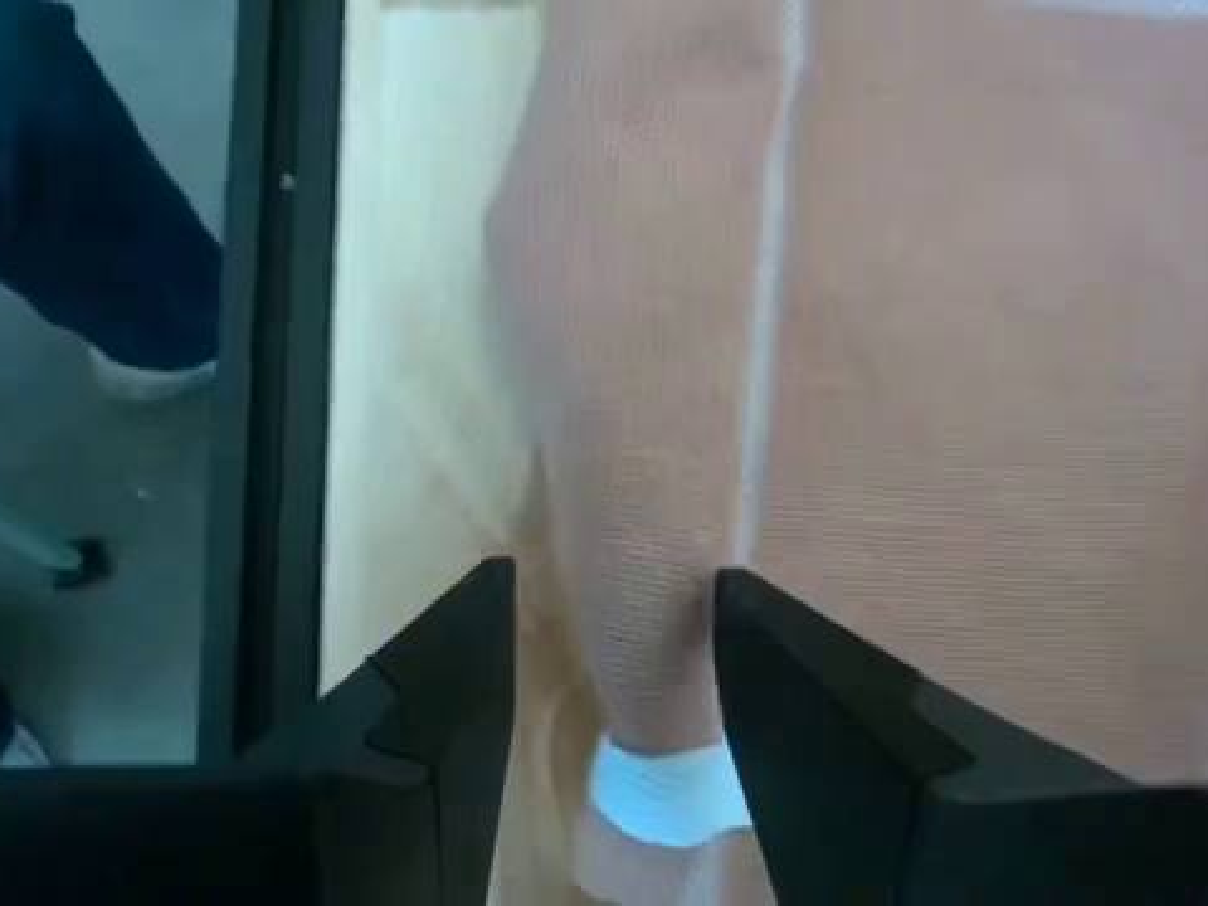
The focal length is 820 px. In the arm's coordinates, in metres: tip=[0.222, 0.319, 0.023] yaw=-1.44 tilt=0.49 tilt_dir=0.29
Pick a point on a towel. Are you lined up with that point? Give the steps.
Towel: at (945, 378)
Where the gripper would land: (620, 591)
Error right in the image ~ 0.055 m
Error up in the image ~ 0.035 m
Image right, in the arm's axes = (cos(yaw), sin(yaw)) = (cos(-1.44), sin(-1.44)) = (0.130, -0.991)
Image up, in the arm's axes = (-sin(yaw), cos(yaw)) = (0.991, 0.130)
Move = error right * image right + error up * image up = 0.055 * (0.130, -0.991) + 0.035 * (0.991, 0.130) = (0.042, -0.050) m
Target = tip + move = (0.222, 0.319) + (0.042, -0.050) = (0.264, 0.269) m
Length of the move = sqrt(0.042**2 + (-0.050)**2) = 0.065 m
Lined up (within 0.02 m)? 0.065 >= 0.02, so no
